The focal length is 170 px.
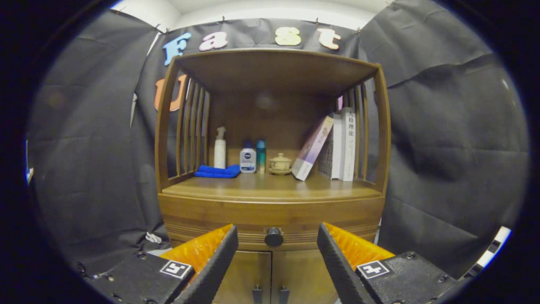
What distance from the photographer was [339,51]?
1.134 metres

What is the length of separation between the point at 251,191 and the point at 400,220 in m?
0.968

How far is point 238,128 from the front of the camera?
0.682 meters

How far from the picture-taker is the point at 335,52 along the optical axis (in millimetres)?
1130

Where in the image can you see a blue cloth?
[217,171]

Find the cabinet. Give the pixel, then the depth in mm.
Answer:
(275, 214), 328 mm

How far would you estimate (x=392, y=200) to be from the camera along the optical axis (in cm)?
83.1

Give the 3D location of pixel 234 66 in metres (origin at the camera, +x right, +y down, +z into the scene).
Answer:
(-0.103, -0.279, 0.418)

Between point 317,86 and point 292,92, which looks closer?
point 317,86

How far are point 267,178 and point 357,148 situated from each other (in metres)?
0.315

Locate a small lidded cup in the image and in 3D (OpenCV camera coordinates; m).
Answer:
(280, 164), at (0.038, 0.052, 0.604)

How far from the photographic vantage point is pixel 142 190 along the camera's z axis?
0.897 m

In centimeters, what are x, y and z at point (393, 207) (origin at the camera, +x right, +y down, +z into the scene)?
(77.4, 39.5, 80.6)

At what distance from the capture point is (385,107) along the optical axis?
0.343 m

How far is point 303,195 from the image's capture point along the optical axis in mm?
364

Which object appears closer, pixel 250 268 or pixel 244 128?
pixel 250 268

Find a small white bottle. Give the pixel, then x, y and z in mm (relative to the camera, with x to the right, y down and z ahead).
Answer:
(248,160), at (-83, 36, 637)

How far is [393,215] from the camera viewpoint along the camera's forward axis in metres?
0.784

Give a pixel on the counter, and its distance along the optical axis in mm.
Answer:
(275, 187), 432 mm

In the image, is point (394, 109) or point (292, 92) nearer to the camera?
point (292, 92)

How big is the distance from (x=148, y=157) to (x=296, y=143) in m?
0.950

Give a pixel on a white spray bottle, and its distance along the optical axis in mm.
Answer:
(220,149), 634 mm

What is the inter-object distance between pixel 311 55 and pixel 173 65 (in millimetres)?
357
